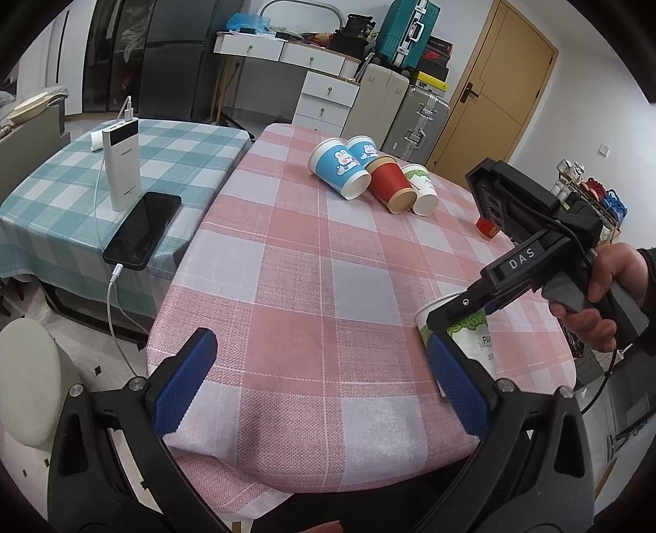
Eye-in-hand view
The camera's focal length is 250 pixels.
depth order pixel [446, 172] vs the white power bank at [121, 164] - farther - Pixel [446, 172]
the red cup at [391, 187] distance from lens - 38.9 cm
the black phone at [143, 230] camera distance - 31.7 cm
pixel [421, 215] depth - 44.9 cm
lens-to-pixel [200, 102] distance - 145.2 cm
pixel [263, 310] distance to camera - 21.0 cm
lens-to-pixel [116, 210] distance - 33.3 cm
